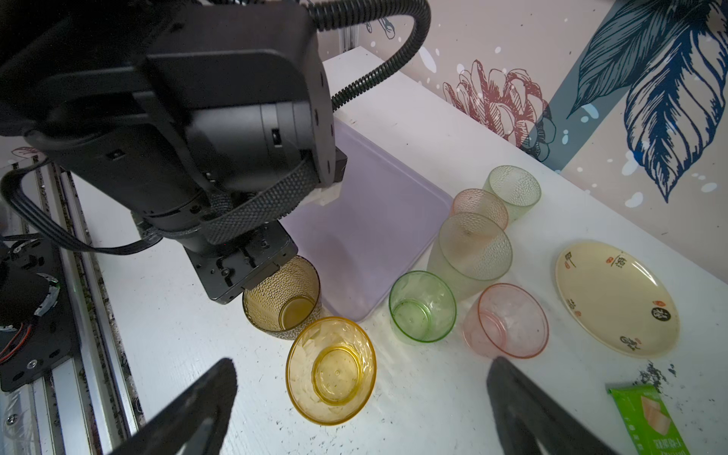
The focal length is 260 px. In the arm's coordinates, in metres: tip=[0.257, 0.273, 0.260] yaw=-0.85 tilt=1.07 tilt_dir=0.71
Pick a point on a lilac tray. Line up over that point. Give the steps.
Lilac tray: pixel (362, 237)
Going straight down, the gripper lands at: (358, 396)
Gap right in the image ≈ 0.008 m
Gap up in the image ≈ 0.200 m
Image right, in the arm's axes = (cos(yaw), sin(yaw)) = (cos(-0.85), sin(-0.85)) = (0.660, -0.751)
Image up, in the arm's axes = (-sin(yaw), cos(yaw)) = (0.751, 0.660)
Move = gap right * image right + gap up * image up = 0.008 * (0.660, -0.751) + 0.200 * (0.751, 0.660) = (0.155, 0.126) m
Goal = tip + move = (0.257, 0.273) + (0.155, 0.126) = (0.412, 0.399) m
Length of the move = sqrt(0.155^2 + 0.126^2) = 0.200 m
Already lined up (within 0.02 m)? 0.200 >= 0.02, so no
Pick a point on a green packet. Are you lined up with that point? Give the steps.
Green packet: pixel (648, 422)
Going straight down, the gripper lands at: (358, 396)
Gap right in the image ≈ 0.316 m
Gap up in the image ≈ -0.027 m
Image right, in the arm's axes = (cos(yaw), sin(yaw)) = (cos(-0.85), sin(-0.85)) = (0.660, -0.751)
Image up, in the arm's axes = (-sin(yaw), cos(yaw)) = (0.751, 0.660)
Move = gap right * image right + gap up * image up = 0.316 * (0.660, -0.751) + (-0.027) * (0.751, 0.660) = (0.188, -0.255) m
Goal = tip + move = (0.257, 0.273) + (0.188, -0.255) = (0.445, 0.018) m
Length of the move = sqrt(0.188^2 + (-0.255)^2) = 0.317 m
Lined up (within 0.02 m)? 0.317 >= 0.02, so no
